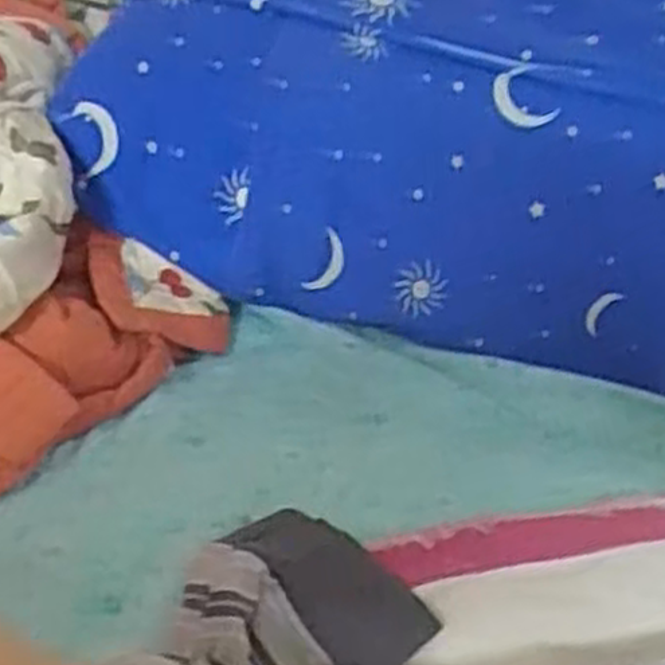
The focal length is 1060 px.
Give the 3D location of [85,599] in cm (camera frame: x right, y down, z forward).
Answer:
(-13.3, 14.3, 58.2)

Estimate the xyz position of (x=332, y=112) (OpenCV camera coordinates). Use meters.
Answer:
(0.000, -0.152, 0.723)

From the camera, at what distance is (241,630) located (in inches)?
20.70

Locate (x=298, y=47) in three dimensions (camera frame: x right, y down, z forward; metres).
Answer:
(-0.024, -0.204, 0.750)

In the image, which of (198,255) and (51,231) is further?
(198,255)

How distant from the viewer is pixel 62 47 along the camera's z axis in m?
0.827

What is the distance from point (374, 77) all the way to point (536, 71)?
0.367 feet

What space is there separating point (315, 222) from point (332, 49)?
0.418 ft

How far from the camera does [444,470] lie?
2.108 ft

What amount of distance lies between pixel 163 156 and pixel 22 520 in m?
0.265

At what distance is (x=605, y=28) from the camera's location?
735mm

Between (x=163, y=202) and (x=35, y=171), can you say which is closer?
(x=35, y=171)

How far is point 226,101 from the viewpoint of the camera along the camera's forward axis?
0.738 metres

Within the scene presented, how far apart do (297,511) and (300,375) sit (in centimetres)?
13.8

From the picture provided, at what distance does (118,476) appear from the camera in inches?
25.04

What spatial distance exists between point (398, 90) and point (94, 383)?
0.282m

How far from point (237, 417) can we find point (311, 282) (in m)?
0.115

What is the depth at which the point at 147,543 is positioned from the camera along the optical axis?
598mm

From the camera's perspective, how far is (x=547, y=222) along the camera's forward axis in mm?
683

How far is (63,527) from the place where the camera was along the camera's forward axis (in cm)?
61.1

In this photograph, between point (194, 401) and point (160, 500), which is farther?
point (194, 401)
